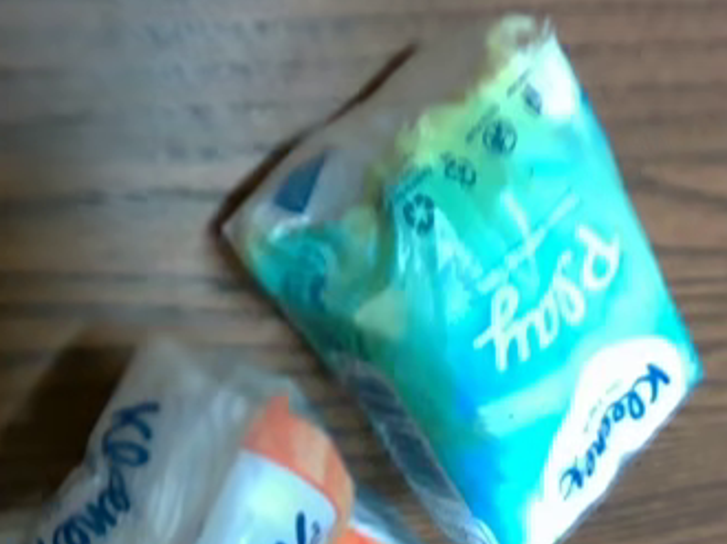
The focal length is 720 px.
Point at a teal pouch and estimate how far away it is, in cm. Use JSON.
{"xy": [437, 236], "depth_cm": 9.3}
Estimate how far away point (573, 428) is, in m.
0.10
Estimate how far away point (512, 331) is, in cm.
9.8
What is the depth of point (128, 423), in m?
0.08
